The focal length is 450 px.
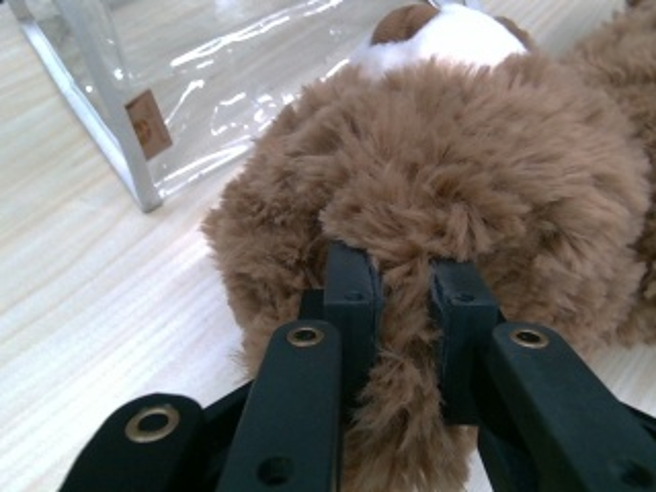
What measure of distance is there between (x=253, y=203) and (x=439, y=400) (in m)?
0.07

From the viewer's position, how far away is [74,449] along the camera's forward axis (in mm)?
188

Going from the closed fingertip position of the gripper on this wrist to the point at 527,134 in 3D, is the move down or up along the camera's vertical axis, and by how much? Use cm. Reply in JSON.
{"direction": "up", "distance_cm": 3.2}

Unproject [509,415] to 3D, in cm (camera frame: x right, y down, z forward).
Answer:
(2.7, 2.6, 6.5)

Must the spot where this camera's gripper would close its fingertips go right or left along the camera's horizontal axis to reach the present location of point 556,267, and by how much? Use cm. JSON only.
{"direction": "right", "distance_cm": 3.2}

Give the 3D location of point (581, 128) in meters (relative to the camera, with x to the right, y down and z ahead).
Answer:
(0.058, -0.027, 0.098)

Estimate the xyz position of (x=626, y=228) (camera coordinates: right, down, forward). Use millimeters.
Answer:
(64, -4, 92)

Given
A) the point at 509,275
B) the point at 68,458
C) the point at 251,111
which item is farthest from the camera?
the point at 251,111

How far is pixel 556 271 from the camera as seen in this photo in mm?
91

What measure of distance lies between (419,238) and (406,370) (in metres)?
0.03

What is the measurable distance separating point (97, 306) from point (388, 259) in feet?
0.58

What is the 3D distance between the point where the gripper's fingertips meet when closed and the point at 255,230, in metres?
0.04

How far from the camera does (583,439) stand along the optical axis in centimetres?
4.9

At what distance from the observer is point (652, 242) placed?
0.447ft

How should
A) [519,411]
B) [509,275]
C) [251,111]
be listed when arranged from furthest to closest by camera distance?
[251,111] → [509,275] → [519,411]

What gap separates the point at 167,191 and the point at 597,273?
21.8 centimetres

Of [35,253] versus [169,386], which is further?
[35,253]

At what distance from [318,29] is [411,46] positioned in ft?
0.57

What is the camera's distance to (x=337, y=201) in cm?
9.7

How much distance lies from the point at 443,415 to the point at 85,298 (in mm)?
196

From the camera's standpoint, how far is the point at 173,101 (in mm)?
282

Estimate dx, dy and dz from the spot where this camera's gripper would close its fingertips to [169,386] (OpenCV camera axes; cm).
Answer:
(-8.5, 5.4, 8.5)

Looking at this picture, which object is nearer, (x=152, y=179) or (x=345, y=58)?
(x=152, y=179)

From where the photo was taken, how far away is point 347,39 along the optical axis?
0.997ft

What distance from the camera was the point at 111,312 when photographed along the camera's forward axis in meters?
0.22

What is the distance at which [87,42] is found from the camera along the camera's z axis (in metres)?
0.17
